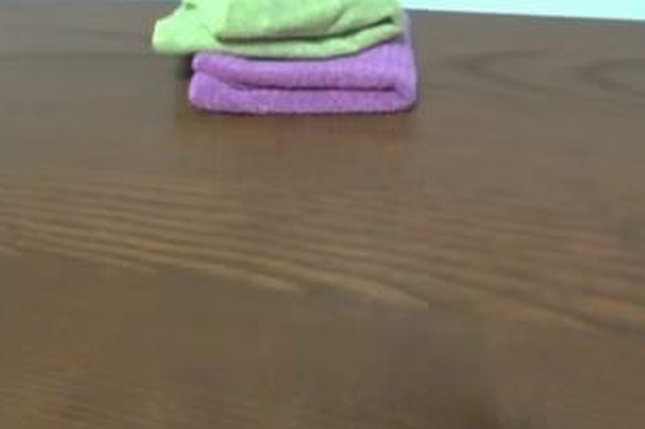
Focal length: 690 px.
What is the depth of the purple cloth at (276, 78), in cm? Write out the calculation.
True span ≈ 15.2 cm
Opposite edges: (191, 82), (416, 74)
Apparent span = √((416 - 191)² + (82 - 74)²) = 225 px
Depth = focal length × true span / apparent span = 690 × 15.2 / 225 = 46.6 cm
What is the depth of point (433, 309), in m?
0.328
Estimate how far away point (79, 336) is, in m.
0.328
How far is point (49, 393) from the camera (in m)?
0.302
